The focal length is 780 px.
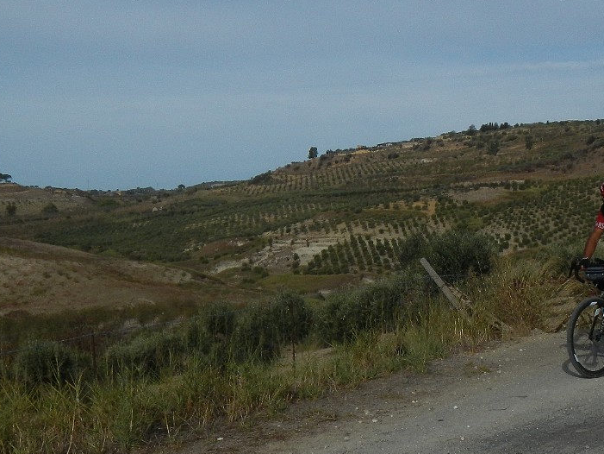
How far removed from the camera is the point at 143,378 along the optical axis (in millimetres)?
7484

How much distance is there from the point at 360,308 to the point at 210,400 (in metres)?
6.83

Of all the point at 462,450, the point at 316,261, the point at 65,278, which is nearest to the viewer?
the point at 462,450

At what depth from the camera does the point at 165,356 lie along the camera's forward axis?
1323cm

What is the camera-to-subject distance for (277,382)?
24.7 feet

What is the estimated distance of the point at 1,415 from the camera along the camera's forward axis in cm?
631

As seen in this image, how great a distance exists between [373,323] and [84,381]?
3.98 m

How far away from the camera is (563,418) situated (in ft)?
20.2

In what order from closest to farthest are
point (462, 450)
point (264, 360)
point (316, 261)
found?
point (462, 450), point (264, 360), point (316, 261)

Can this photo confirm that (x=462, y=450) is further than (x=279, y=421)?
No

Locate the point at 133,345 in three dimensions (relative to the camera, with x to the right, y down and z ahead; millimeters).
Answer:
(-2776, 2005, 13768)

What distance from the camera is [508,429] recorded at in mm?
6011

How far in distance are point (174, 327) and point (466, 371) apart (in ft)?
27.9

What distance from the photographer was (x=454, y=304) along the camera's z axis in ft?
34.0

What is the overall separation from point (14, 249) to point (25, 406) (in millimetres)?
47522

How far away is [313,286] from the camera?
49.8 m

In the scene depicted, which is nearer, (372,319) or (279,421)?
(279,421)

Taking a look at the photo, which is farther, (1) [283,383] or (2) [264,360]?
(2) [264,360]

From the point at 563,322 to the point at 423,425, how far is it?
449 centimetres

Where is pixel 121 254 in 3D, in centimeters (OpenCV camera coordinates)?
(-1723, 272, 8022)

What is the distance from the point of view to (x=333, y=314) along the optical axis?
48.8 feet

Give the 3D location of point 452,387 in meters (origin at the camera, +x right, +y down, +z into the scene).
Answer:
(1.50, 1.61, 7.68)

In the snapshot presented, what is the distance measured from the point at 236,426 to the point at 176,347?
5.33 metres
